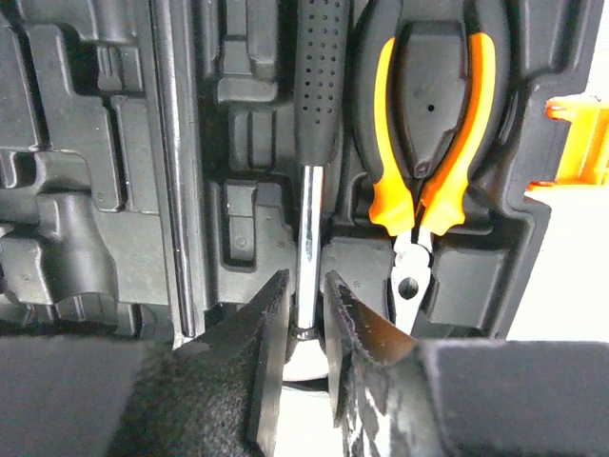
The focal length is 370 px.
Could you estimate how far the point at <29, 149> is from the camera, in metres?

The camera is 0.167 metres from the point at <29, 149>.

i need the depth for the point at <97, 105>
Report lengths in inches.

It's roughly 6.2 inches from the lens.

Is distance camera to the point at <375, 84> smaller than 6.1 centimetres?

No

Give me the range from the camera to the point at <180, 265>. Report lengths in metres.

That's 0.170 metres.

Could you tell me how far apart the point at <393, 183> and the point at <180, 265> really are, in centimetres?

It's about 10.1 centimetres.

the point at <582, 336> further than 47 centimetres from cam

No

